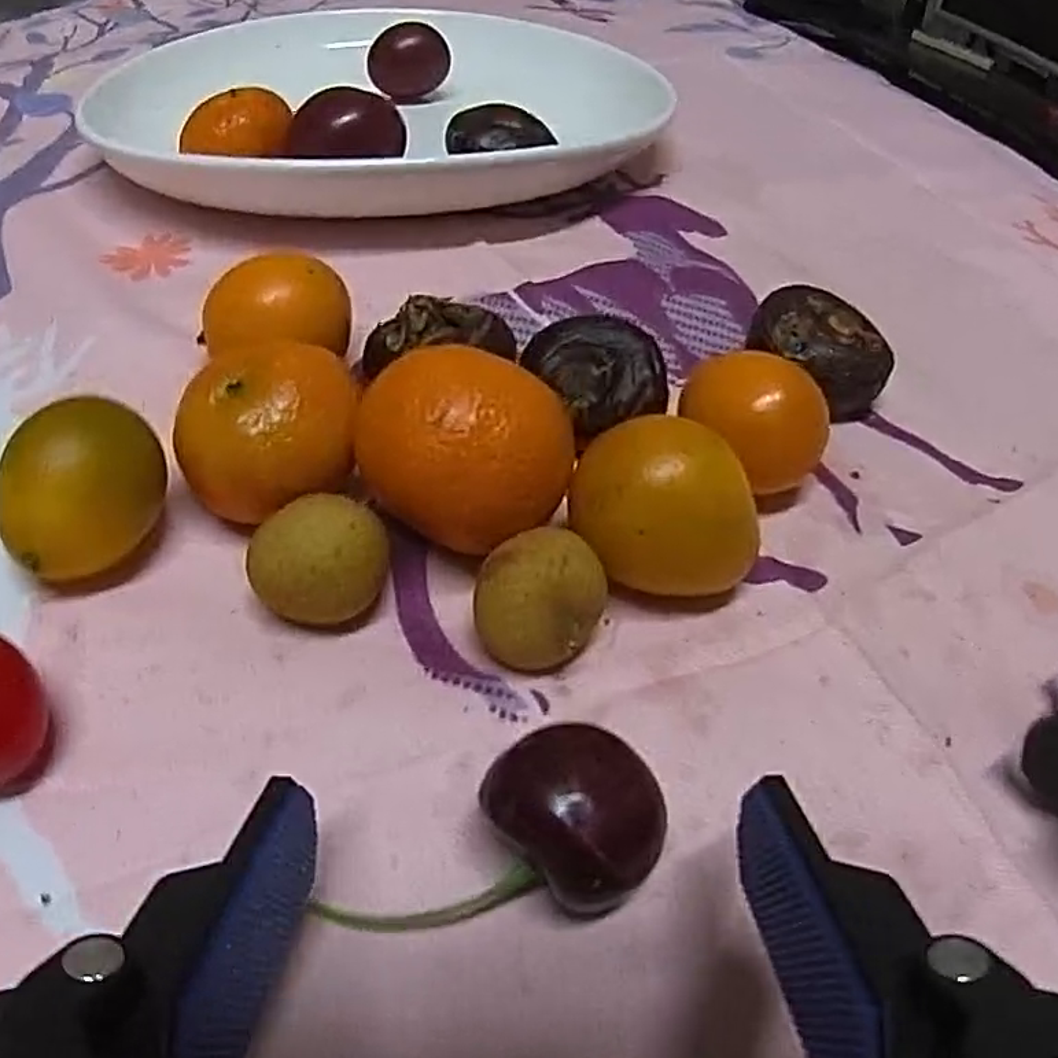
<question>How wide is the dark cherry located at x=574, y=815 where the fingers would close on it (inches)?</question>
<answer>0.9 inches</answer>
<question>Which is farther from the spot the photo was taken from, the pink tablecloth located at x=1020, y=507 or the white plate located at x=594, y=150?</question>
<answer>the white plate</answer>
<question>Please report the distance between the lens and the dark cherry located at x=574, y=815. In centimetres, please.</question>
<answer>12.1 centimetres</answer>
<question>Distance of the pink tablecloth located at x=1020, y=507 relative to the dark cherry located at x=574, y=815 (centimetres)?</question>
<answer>16.8 centimetres</answer>
